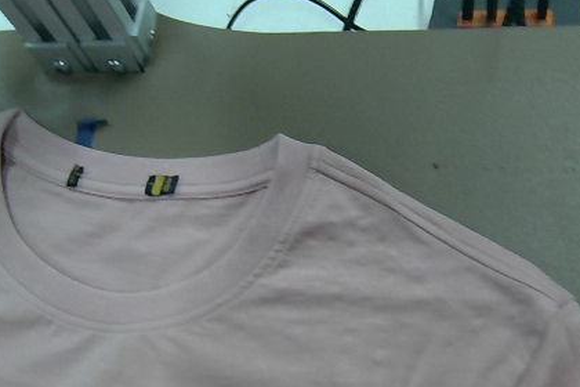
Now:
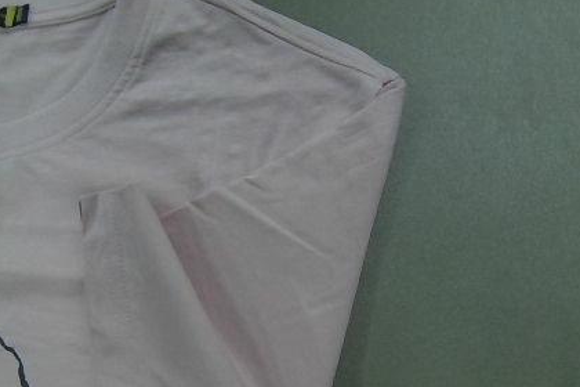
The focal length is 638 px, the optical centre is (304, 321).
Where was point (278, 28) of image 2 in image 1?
[439, 229]
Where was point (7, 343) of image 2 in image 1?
out of view
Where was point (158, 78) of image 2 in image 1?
[302, 266]
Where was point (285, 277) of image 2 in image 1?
out of view
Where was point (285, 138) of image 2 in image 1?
[437, 351]
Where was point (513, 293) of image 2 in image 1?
out of view
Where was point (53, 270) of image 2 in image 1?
out of view
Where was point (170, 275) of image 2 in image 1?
out of view
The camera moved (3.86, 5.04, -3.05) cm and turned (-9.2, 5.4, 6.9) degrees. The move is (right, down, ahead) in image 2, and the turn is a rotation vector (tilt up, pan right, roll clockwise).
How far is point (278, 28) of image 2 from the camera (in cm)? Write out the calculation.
In image 1: (439, 229)
Lens distortion: small
Corrected for the turn = (439, 229) rotated by (9.2, -5.4, -6.9) degrees = (363, 111)
Parallax in x = 363 - 278 = 85 px
Pixels from centre = 363 - 304 = 59 px
Depth = (focal length * move right - pixels from centre * move ahead) / parallax = (638 * 3.86 - 59 * (-3.05)) / 85 = (2462.68 - (-179.95)) / 85 = 2642.63 / 85 = 31.1 cm
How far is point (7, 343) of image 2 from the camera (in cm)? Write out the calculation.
In image 1: out of view, so can't triangulate
Depth ~ 30.7 cm
